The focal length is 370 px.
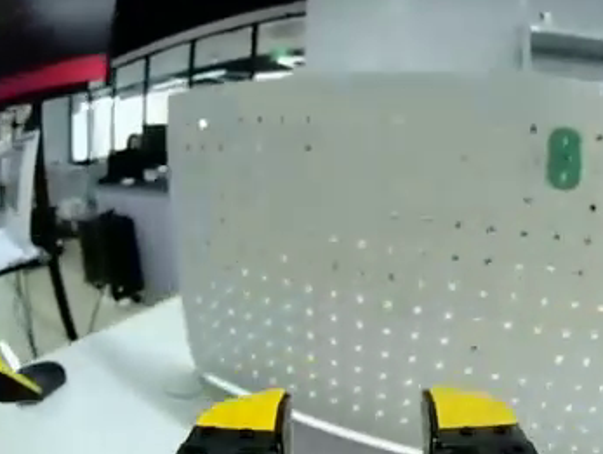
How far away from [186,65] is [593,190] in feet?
16.270

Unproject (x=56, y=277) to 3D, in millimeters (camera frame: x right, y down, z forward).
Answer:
(-638, 129, 792)

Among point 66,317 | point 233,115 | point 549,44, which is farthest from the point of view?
point 549,44

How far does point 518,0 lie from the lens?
197.1 cm

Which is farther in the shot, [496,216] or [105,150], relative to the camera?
[105,150]

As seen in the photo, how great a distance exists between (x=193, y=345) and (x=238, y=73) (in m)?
4.028

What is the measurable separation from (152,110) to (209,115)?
16.361 feet

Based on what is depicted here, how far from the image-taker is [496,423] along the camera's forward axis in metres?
0.074

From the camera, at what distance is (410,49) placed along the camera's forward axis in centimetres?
249.7

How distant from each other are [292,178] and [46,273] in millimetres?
3404

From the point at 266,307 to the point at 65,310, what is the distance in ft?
2.470

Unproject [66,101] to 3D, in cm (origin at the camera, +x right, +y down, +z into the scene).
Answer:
(-366.3, -184.0, 457.6)

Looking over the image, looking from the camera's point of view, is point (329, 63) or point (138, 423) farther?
point (329, 63)

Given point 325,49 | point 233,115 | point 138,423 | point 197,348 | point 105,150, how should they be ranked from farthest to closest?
point 105,150 → point 325,49 → point 197,348 → point 138,423 → point 233,115

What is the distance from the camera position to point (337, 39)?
2.612 meters

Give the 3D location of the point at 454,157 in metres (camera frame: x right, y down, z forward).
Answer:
(0.111, -0.051, 0.250)

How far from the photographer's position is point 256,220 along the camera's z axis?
0.357 m

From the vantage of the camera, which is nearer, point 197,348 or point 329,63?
point 197,348

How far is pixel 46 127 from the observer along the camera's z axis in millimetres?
4334

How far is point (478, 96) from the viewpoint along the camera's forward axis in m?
0.230

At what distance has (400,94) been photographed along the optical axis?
260 millimetres

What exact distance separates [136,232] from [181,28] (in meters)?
2.978

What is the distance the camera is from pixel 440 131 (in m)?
0.251
